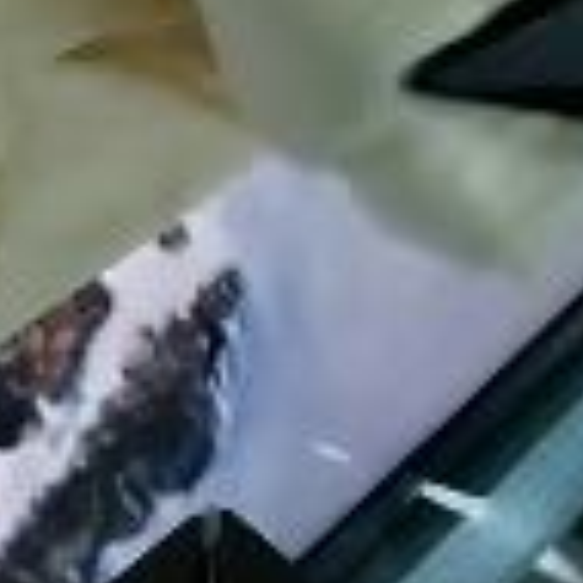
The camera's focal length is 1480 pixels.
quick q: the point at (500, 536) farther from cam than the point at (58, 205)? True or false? True.
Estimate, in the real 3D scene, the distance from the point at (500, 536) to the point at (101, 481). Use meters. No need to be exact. Around 0.19 m, point to point.
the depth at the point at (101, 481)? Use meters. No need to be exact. Maybe 0.55 m.
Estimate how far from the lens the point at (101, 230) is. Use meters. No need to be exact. 0.55 m or so.
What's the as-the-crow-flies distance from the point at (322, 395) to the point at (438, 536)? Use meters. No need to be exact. I'd say 0.08 m.
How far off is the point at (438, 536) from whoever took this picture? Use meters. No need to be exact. The point at (438, 536) sits about 0.62 m away.
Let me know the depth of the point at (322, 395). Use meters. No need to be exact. The camera is 0.62 m from the point at (322, 395).
